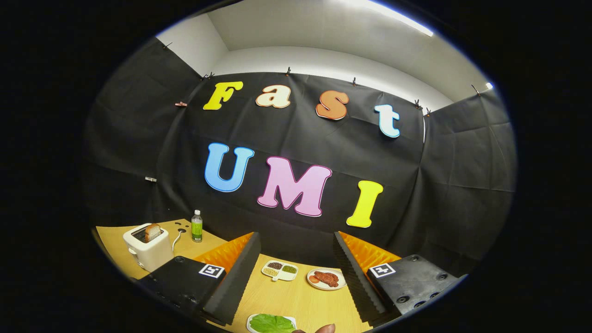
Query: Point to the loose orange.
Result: no loose orange in view
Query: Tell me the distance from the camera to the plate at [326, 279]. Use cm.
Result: 50.3
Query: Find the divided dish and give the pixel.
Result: [280, 270]
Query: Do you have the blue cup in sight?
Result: no
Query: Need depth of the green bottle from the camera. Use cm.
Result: 59.5
